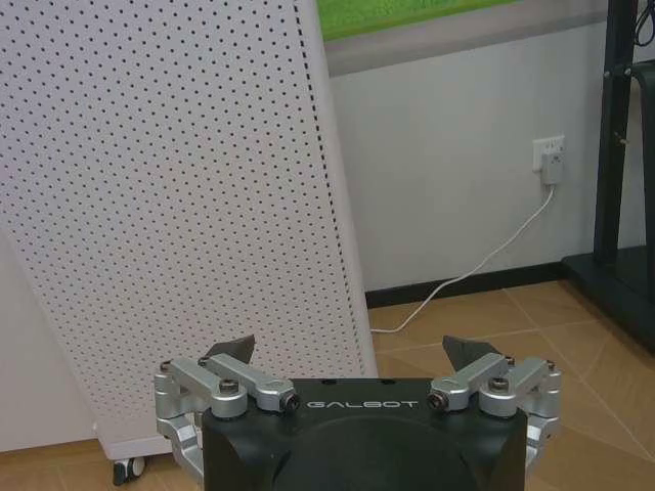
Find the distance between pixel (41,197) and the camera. 59.4 centimeters
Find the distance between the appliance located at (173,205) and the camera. 59.9 centimeters
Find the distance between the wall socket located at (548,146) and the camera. 106.8 centimeters
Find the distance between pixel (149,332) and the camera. 67.8 centimeters
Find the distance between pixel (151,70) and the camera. 53.3 centimeters
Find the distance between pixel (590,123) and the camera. 105.3 centimeters
